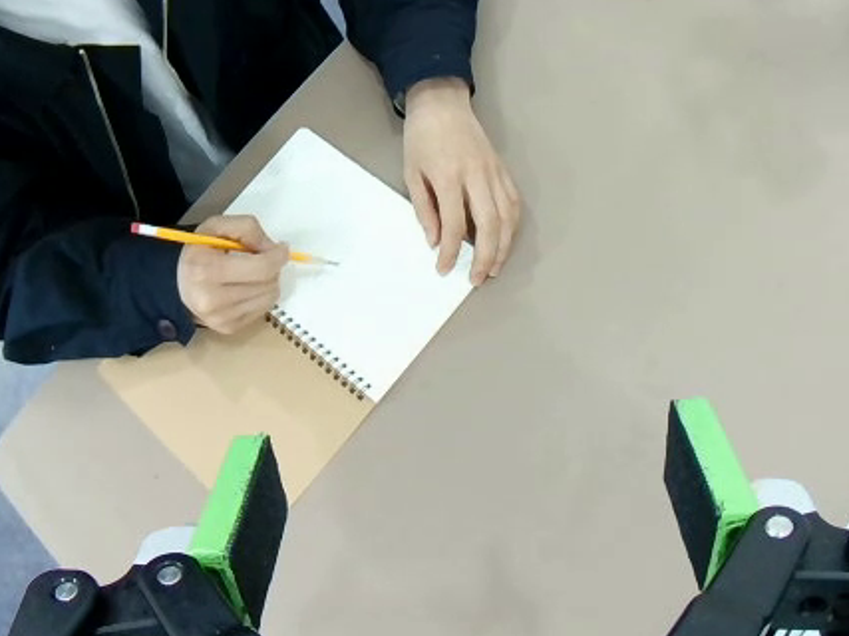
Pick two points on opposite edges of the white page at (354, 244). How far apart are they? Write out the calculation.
Real span ≈ 13.1 cm
Endpoints: (292, 316), (398, 195)
Apparent span = √((398 - 292)² + (316 - 195)²) = 161 px
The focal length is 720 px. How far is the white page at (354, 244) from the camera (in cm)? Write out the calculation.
Distance from the camera = focal length × real span / apparent span = 720 × 13.1 / 161 = 58.6 cm
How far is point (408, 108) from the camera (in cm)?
57.2
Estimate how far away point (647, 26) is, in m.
0.61
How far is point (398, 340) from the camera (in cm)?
54.7
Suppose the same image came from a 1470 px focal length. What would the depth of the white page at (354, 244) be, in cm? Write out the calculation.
Distance from the camera = focal length × real span / apparent span = 1470 × 13.1 / 161 = 119.6 cm
